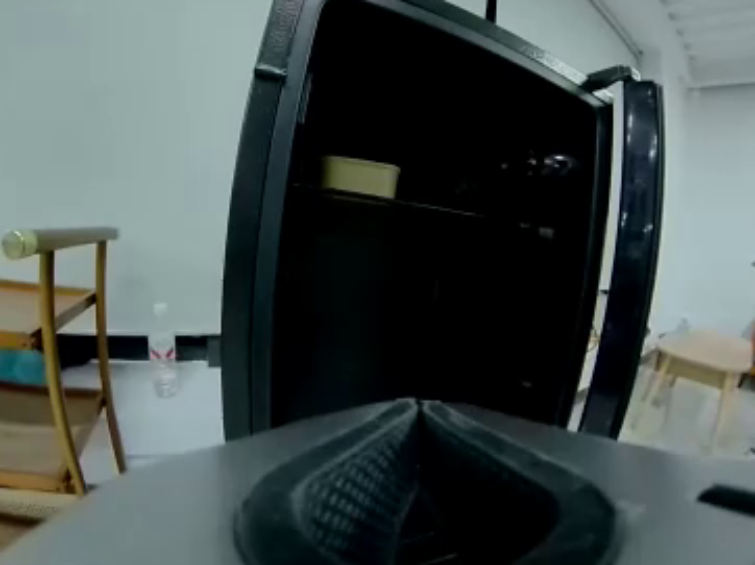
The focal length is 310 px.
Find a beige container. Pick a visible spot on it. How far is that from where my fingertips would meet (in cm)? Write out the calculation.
Where the fingertips would meet: at (439, 390), depth ≈ 11.0 cm
Beige container: at (345, 174), depth ≈ 36.3 cm
Ahead = object depth - fingertip depth = 36.3 - 11.0 = 25.3 cm
Right of the fingertips ≈ -9.4 cm
Down from the fingertips ≈ -13.9 cm
Total distance = sqrt(ahead^2 + right^2 + down^2) = sqrt(25.3^2 + (-9.4)^2 + (-13.9)^2) = 30.4 cm
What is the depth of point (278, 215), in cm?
20.3
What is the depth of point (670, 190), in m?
2.151
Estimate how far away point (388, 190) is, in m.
0.390
